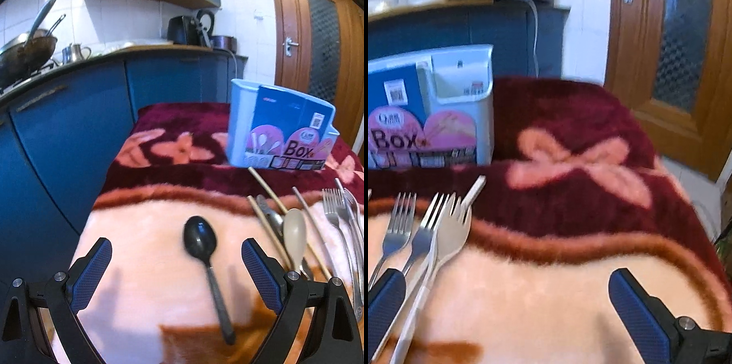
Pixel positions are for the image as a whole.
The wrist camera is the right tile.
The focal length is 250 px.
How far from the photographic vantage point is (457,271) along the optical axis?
15.0 cm

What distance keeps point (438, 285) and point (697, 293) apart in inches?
7.34

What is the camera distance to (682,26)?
968mm

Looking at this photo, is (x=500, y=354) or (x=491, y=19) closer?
(x=500, y=354)

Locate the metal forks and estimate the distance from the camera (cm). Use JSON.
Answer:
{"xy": [400, 230], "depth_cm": 16.7}

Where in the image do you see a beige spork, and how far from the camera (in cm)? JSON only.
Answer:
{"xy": [453, 230], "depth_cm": 17.3}

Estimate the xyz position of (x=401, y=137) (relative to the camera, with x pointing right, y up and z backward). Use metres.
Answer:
(-0.142, 0.046, -0.207)

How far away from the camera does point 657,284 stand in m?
0.154

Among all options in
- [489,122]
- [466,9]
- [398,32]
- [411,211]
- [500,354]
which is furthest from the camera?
[466,9]

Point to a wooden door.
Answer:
(686, 21)

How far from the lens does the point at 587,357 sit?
114mm

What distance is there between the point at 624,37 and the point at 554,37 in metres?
0.403

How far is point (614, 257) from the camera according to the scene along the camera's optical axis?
17.1 cm

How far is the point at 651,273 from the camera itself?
161 mm

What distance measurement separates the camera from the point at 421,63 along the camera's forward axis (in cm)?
16.7

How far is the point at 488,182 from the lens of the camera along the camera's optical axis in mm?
222

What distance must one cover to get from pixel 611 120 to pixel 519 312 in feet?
0.958

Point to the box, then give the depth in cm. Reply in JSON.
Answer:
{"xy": [421, 109], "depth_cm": 19.3}

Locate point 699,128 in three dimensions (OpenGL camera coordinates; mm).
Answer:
(865, 316, -1216)

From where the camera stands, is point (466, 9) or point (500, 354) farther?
point (466, 9)

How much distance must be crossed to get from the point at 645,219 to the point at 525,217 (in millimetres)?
103
